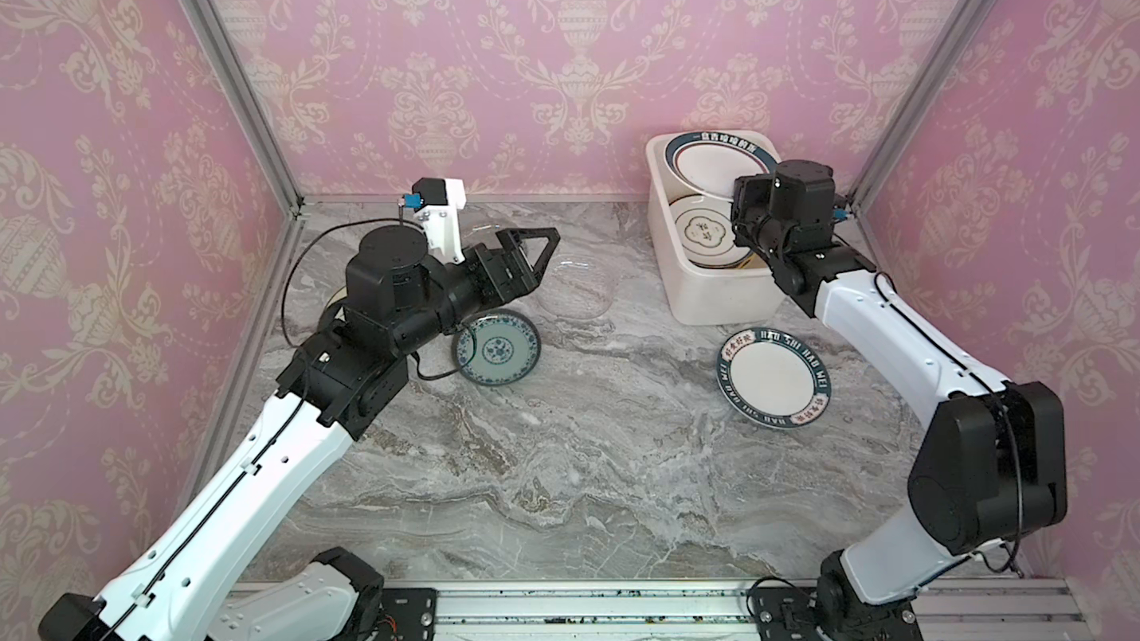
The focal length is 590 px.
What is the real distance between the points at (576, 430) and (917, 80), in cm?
84.7
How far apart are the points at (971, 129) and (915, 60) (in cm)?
15.6
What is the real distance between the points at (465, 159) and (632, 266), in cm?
39.7
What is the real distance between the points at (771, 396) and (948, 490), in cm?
49.0
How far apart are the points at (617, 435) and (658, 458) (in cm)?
6.8
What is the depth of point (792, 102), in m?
1.088
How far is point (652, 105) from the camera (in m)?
1.096
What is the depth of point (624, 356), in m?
1.003
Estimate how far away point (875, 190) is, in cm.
122.7
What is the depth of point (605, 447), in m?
0.903
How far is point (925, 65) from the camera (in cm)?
102.1
